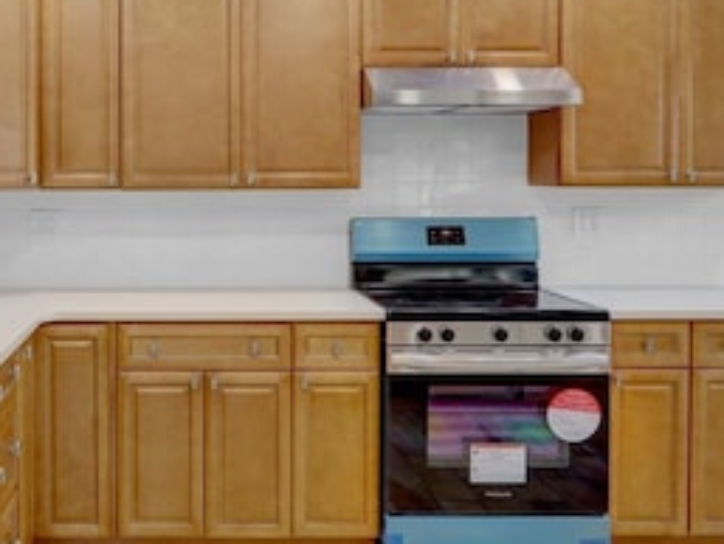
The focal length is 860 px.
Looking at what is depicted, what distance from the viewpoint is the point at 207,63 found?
3.26 metres

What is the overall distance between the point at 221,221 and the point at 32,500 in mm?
1327

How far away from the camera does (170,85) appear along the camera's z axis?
3241 mm

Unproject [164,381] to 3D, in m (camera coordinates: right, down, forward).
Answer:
(-0.72, 0.39, 3.10)

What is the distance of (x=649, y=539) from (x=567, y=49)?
184cm

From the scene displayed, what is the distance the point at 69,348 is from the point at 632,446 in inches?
80.6

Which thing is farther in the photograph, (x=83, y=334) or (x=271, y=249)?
(x=271, y=249)

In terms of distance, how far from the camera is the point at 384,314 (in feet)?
10.5

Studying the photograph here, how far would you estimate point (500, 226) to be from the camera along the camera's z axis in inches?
150

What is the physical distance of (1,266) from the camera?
347cm

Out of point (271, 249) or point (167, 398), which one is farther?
point (271, 249)

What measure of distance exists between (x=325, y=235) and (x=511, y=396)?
99 cm

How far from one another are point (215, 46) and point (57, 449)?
5.32 feet

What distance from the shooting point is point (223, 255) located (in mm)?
3655

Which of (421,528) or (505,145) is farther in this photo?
(505,145)

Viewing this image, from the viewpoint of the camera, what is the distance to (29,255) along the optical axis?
11.4 ft

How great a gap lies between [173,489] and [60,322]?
722mm

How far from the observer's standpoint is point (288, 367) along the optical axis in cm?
318

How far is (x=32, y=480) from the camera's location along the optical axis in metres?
2.99

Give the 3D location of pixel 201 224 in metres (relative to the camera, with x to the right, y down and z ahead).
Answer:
(-0.69, -0.20, 3.62)

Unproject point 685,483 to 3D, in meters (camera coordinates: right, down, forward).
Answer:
(1.11, 0.73, 3.51)
